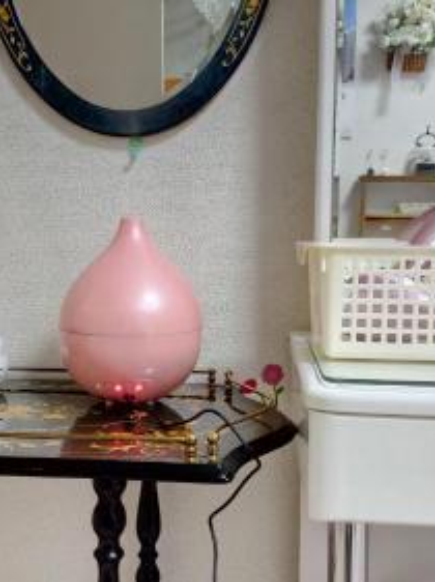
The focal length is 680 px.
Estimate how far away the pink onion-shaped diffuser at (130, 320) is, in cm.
82.0
